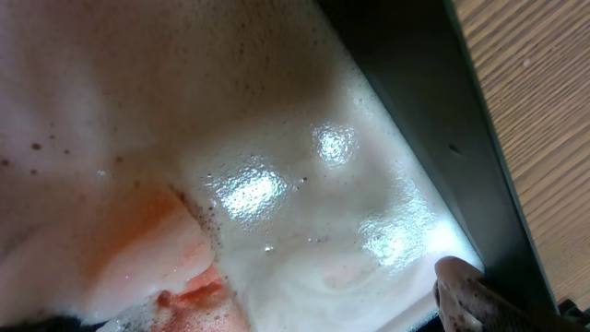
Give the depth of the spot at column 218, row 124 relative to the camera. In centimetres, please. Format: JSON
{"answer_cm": 8.9}
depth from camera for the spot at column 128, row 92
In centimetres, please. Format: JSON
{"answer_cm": 7.8}
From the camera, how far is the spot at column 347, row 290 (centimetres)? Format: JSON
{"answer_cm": 13.9}
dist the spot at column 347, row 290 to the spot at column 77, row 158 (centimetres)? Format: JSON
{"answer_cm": 11.9}
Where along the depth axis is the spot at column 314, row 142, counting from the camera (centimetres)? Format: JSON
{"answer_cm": 10.1}
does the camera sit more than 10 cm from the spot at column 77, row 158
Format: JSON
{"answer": false}
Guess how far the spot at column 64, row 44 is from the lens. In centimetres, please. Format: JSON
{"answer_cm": 6.8}
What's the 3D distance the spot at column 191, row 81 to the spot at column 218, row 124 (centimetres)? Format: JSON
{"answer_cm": 1.5}
